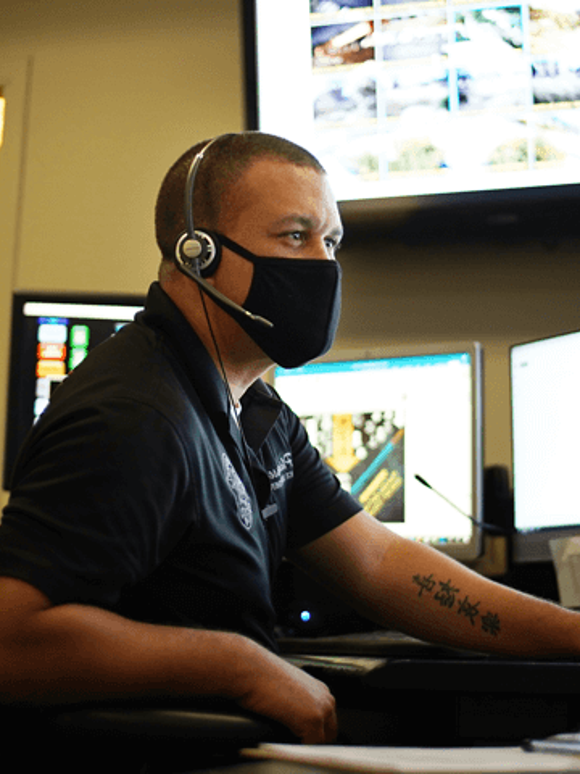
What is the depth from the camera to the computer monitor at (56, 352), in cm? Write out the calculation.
Edges: (144, 296), (3, 486)
Actual span parallel to the image plane ≈ 46.3 cm
Span in the image = √((144 - 3)² + (486 - 296)²) = 237 px
Focal length ≈ 960 px
Distance = focal length × actual span / span in the image = 960 × 46.3 / 237 = 187.5 cm
